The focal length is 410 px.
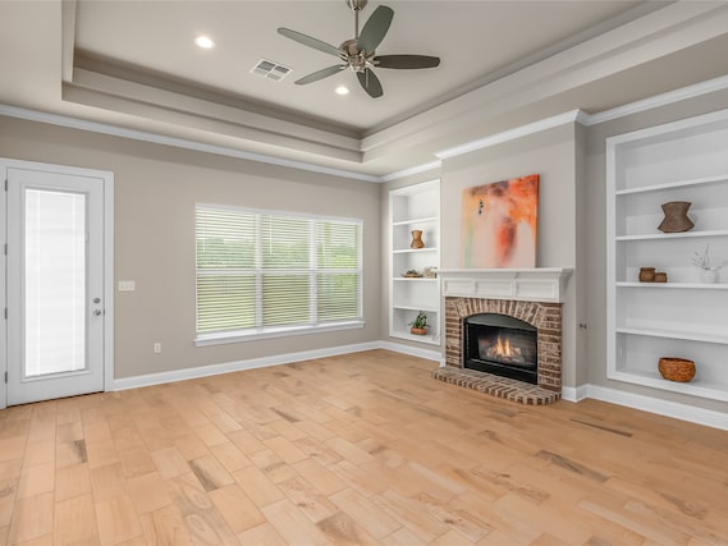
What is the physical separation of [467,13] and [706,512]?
11.9ft

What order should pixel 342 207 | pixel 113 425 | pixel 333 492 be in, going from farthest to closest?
pixel 342 207
pixel 113 425
pixel 333 492

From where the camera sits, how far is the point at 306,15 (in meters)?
3.15

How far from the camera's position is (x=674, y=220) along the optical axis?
3.66 metres

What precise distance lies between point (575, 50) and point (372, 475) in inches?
147

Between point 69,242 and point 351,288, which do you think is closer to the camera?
point 69,242

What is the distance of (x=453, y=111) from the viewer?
4.50 m

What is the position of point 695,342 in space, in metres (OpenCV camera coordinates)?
(3.12, 0.65, 3.75)

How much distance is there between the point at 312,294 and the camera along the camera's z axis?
6362 mm

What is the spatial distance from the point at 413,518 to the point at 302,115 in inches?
181

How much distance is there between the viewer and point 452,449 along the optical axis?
306 centimetres

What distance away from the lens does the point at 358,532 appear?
83.3 inches

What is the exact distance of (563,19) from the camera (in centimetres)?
314

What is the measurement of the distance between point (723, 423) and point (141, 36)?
5.87 metres

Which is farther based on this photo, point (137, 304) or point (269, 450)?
point (137, 304)

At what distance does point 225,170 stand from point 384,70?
8.53ft

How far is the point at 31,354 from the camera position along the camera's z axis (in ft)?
14.0

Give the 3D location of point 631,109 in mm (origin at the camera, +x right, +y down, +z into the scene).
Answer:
(2607, -1596, 3892)

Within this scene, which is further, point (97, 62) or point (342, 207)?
point (342, 207)

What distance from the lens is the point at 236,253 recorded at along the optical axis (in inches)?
221

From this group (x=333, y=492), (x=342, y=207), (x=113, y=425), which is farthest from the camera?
(x=342, y=207)

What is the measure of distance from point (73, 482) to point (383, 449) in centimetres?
205

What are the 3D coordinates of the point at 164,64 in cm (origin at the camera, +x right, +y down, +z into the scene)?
(-188, -197, 392)
